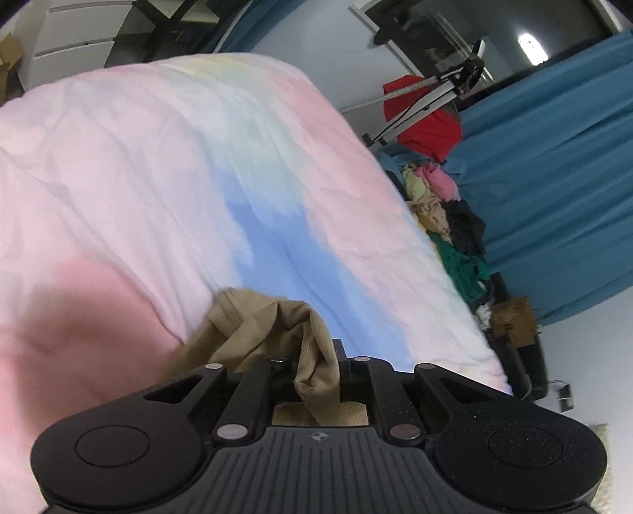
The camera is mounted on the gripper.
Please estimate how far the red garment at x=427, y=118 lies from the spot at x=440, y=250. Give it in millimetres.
565

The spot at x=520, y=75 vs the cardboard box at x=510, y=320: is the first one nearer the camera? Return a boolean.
True

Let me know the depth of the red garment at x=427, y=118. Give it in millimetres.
1040

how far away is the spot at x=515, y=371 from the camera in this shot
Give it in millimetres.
1096

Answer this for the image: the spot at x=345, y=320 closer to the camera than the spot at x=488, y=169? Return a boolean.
True

